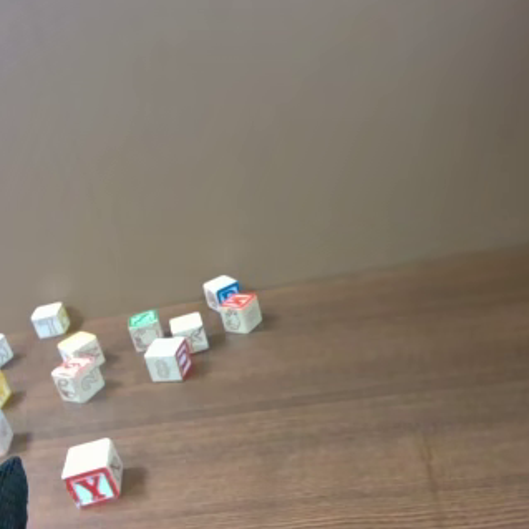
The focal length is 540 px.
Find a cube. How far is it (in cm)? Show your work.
Position in the image: (90, 473)
Edge pixels: (85, 443), (99, 502)
Size in the image = √((99 - 85)² + (502 - 443)²) = 61 px
Actual size ≈ 4.2 cm
Depth = focal length · actual size / size in the image = 540 · 4.2 / 61 = 37.2 cm
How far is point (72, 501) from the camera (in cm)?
37.7
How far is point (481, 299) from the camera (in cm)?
52.5
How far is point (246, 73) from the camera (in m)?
0.542
